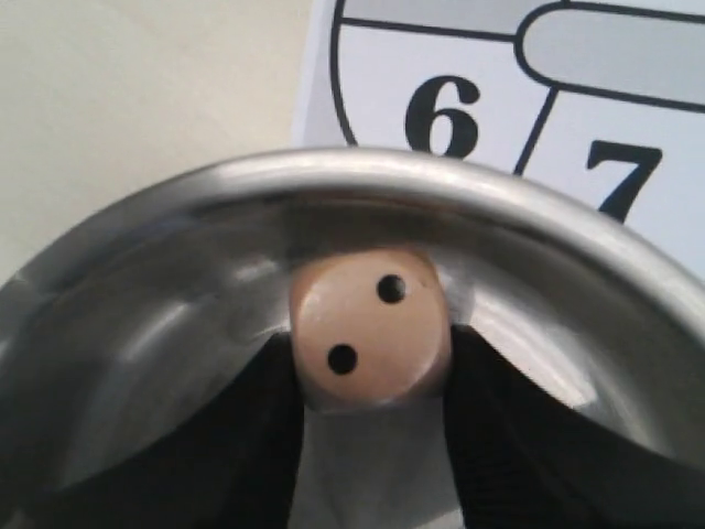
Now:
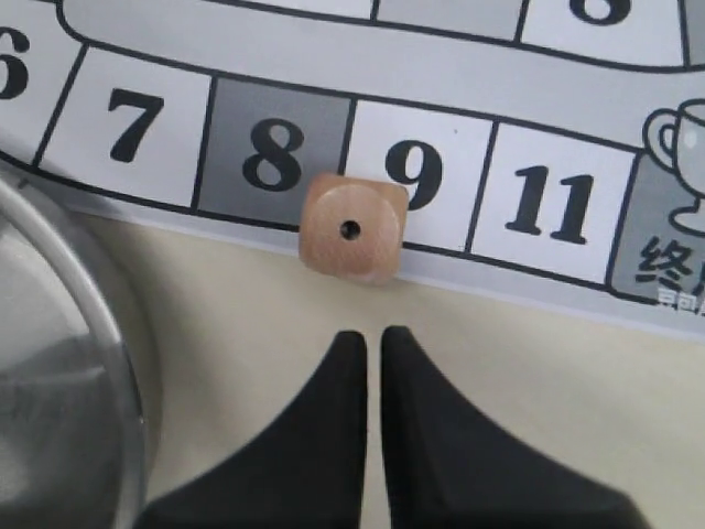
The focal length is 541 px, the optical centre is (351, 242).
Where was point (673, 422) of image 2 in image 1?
out of view
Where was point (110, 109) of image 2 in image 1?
[590, 167]
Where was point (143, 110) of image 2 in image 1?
[635, 166]
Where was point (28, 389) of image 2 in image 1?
out of view
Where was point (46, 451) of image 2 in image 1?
out of view
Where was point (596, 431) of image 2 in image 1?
out of view
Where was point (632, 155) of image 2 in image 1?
out of view
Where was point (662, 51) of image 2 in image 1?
out of view
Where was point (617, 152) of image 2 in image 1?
out of view
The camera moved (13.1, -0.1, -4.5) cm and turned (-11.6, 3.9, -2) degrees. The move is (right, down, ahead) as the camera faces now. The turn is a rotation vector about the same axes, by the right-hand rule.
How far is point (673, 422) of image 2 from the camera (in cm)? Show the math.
Match in image 1: out of view, so can't triangulate
Depth by eye ≈ 18.4 cm
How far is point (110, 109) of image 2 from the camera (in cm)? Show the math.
Match in image 1: (590, 167)
Lens distortion: small
Without the rotation = (590, 167) rotated by (11.6, -3.9, 2) degrees = (562, 62)
Parallax in x = 562 − 110 = 452 px
Pixels from centre = 562 − 351 = 211 px
Depth = (focal length × move right − pixels from centre × move ahead) / parallax = (541 × 13.1 − 211 × (-4.5)) / 452 = (7087.1 − (-949.5)) / 452 = 8036.6 / 452 = 17.8 cm
